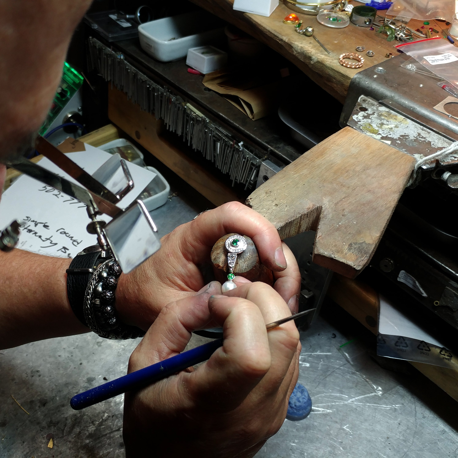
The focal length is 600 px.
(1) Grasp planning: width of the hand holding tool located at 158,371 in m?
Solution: About 0.010 m
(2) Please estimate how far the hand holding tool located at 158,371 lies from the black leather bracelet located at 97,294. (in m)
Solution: About 0.129 m
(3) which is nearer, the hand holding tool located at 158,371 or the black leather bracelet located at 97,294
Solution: The hand holding tool
